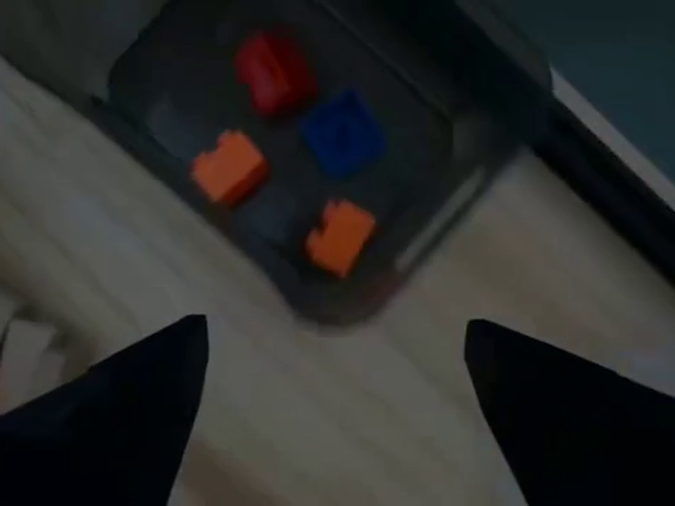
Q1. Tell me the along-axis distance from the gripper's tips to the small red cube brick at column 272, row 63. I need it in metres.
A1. ~0.141 metres

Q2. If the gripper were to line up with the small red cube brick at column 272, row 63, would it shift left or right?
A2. left

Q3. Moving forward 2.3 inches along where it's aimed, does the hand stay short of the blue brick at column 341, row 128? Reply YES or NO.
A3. YES

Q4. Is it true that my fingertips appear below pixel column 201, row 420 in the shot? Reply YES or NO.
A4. NO

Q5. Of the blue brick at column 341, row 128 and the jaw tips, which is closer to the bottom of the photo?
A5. the jaw tips

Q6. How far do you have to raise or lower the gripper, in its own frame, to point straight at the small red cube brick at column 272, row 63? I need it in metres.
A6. up 0.066 metres

